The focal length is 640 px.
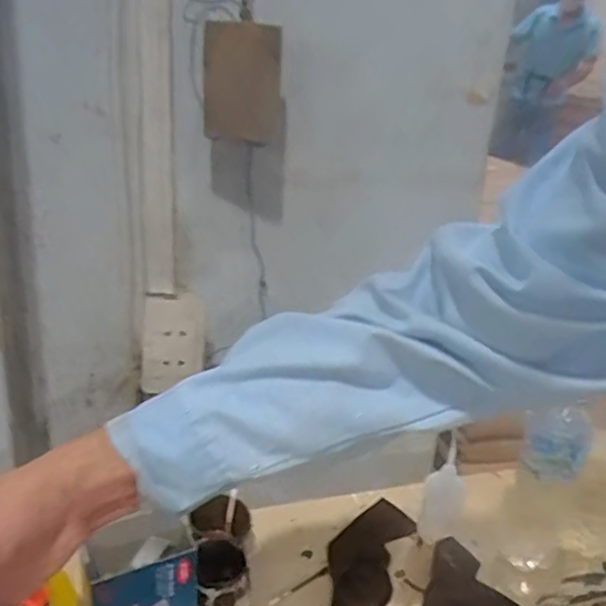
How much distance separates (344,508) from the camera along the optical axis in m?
0.758

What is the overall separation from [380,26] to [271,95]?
0.481 feet

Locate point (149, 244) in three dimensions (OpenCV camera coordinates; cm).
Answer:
(-17.6, -6.7, 73.5)

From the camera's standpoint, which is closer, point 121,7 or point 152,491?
point 152,491

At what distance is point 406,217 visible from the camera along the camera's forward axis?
0.808m

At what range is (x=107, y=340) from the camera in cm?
77.9

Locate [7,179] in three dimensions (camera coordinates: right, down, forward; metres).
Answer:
(-0.278, -0.116, 0.604)

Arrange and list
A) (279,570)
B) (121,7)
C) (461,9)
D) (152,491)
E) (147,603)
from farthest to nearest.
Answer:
(461,9)
(279,570)
(121,7)
(147,603)
(152,491)

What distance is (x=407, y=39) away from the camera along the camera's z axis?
0.727 metres

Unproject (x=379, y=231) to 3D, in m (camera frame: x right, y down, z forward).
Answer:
(0.096, -0.089, 0.806)

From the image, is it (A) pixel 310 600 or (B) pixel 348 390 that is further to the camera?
(A) pixel 310 600

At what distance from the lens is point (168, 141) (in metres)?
0.717

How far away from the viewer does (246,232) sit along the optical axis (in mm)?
776

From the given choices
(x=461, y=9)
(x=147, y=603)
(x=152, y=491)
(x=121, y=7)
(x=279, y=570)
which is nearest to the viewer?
(x=152, y=491)

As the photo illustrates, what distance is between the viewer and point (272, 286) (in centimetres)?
81.4

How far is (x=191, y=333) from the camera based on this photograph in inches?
29.90

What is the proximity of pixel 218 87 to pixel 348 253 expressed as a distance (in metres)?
0.266

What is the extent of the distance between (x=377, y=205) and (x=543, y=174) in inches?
17.76

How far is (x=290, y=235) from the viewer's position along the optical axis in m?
0.793

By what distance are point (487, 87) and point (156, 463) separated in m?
0.626

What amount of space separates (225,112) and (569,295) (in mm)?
457

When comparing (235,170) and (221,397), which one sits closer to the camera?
(221,397)
